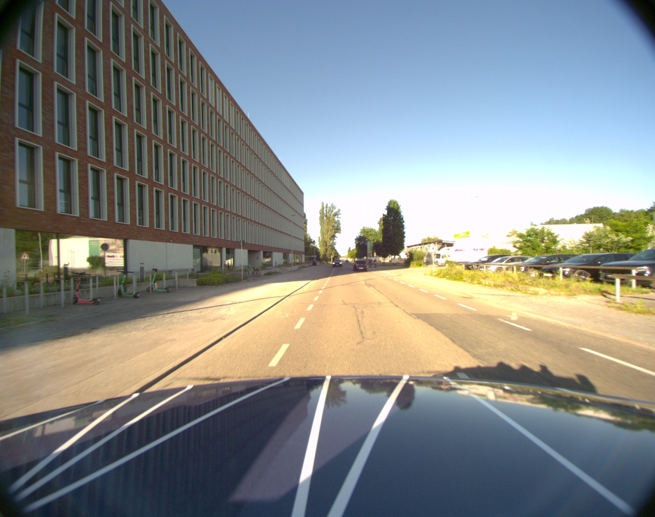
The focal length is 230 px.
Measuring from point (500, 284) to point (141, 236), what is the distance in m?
22.3

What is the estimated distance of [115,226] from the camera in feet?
45.2

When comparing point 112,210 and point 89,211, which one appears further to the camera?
point 112,210

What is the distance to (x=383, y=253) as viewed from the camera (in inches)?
2458

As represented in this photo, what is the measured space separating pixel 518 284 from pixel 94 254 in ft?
80.0

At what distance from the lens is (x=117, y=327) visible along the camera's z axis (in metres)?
6.14

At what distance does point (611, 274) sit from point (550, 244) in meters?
22.4

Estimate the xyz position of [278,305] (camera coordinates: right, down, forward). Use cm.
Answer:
(-207, 181, 939)

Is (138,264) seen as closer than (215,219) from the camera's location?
Yes

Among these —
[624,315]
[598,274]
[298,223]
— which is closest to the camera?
[624,315]

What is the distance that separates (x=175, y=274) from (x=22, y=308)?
10643 millimetres

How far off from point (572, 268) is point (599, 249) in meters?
23.9

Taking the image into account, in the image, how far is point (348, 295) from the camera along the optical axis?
12324 mm

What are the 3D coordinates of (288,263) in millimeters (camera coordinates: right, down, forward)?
(-7902, 432, 45231)

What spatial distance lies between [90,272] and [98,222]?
3.38 meters

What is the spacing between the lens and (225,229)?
2568cm

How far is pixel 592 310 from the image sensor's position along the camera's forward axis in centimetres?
741

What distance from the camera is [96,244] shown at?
1501 cm

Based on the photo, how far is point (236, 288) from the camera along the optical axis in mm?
14271

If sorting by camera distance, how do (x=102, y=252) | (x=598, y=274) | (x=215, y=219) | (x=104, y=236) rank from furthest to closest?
1. (x=215, y=219)
2. (x=102, y=252)
3. (x=104, y=236)
4. (x=598, y=274)

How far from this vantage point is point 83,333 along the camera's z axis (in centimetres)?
565

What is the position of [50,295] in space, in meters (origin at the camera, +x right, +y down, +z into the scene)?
(-10.74, 1.32, 8.86)
